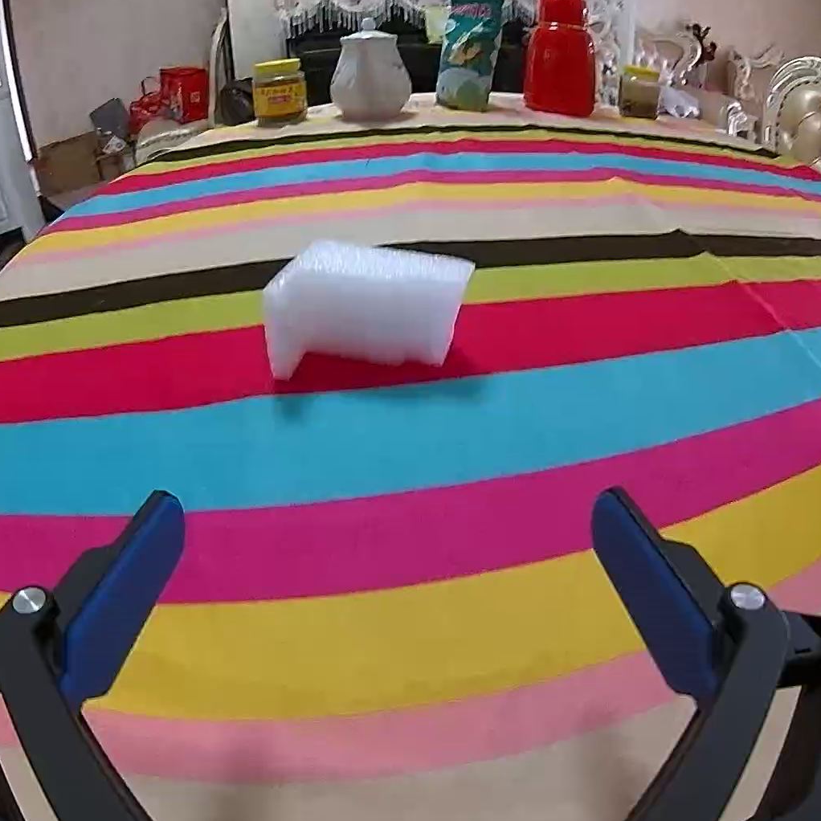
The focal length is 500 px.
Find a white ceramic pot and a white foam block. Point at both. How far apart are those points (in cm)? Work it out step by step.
White ceramic pot: at (370, 73), depth ≈ 66.1 cm
White foam block: at (366, 314), depth ≈ 23.6 cm
Gap in the image plane ≈ 40.5 cm
Depth gap = 66.1 - 23.6 = 42.5 cm
Total distance = √(gap in the image plane² + depth gap²) = √(40.5² + 42.5²) = 58.7 cm
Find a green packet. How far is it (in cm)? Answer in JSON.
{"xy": [471, 49], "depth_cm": 71.6}
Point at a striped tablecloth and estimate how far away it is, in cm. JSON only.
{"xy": [390, 455], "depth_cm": 21.0}
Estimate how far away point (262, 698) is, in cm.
12.6
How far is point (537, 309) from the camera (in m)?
0.295
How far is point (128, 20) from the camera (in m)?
2.710
